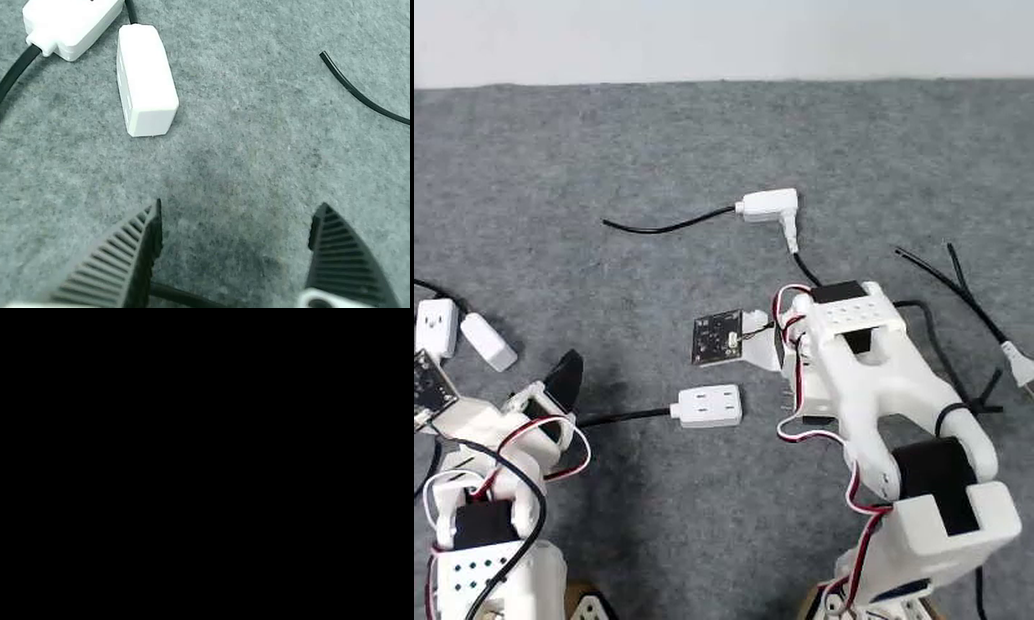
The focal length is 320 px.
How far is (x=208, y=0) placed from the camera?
22.2 centimetres

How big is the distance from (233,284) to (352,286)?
9.5 centimetres

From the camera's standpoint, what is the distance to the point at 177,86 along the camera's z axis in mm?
188

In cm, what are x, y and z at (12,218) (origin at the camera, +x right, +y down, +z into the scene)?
(-8.0, 2.7, 13.1)

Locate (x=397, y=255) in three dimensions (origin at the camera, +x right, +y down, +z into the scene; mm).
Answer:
(130, 68, 222)

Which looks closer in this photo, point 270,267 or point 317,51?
point 270,267

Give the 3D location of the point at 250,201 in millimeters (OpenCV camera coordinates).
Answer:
(26, 27, 184)

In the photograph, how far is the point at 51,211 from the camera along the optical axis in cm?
13.9

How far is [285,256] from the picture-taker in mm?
183

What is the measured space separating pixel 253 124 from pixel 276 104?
27 millimetres

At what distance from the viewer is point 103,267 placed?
86mm

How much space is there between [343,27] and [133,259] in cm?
27.7

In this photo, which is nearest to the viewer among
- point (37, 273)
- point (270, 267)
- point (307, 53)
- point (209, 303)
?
point (37, 273)

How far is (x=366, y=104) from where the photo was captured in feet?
0.851

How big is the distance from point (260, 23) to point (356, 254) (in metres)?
0.194

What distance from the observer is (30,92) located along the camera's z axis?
0.495ft

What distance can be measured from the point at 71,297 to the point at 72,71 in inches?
4.78

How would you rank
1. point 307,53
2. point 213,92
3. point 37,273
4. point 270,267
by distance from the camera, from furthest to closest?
point 307,53 → point 213,92 → point 270,267 → point 37,273

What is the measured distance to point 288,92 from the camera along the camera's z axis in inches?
8.94

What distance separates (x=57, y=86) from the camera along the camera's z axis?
0.157 metres

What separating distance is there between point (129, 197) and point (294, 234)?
98mm

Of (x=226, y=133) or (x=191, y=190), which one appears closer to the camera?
(x=191, y=190)

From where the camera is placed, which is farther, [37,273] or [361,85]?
[361,85]
